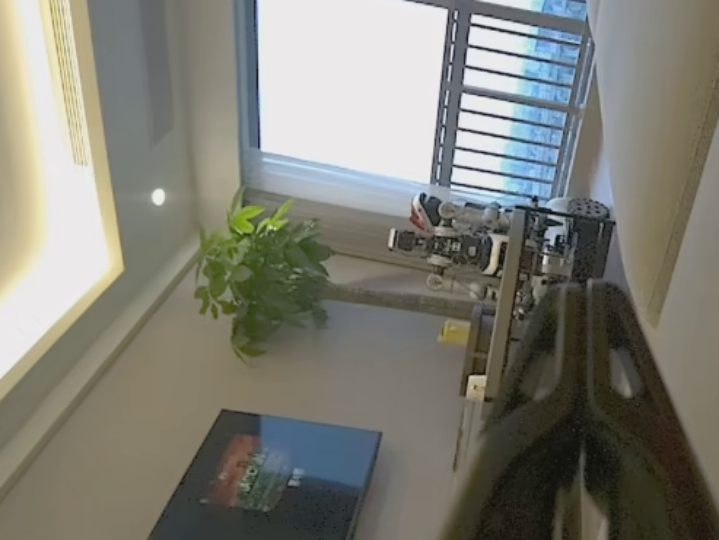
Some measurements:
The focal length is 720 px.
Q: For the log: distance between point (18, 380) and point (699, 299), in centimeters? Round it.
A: 335
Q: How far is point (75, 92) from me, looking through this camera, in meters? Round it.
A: 3.45
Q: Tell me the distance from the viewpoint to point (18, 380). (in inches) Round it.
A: 132
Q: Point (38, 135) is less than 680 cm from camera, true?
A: yes
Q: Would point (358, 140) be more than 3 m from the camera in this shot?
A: yes
